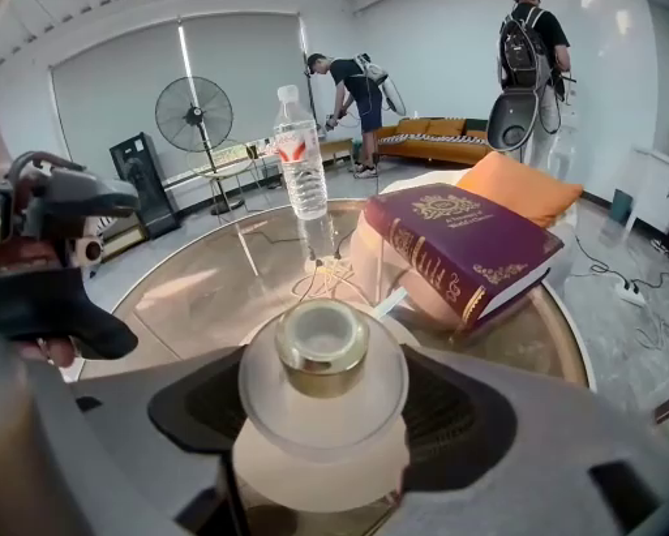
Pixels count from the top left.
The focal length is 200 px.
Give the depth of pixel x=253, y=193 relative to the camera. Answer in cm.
Approximately 243.3 cm.
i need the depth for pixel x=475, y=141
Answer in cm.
Approximately 179.0 cm.
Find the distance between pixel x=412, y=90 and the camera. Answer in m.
Approximately 2.325 m.
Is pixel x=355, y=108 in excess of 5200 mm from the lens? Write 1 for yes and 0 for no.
0
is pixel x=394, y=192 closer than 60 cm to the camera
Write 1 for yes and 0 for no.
1
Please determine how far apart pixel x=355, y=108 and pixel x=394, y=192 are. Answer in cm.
Approximately 376.0 cm.
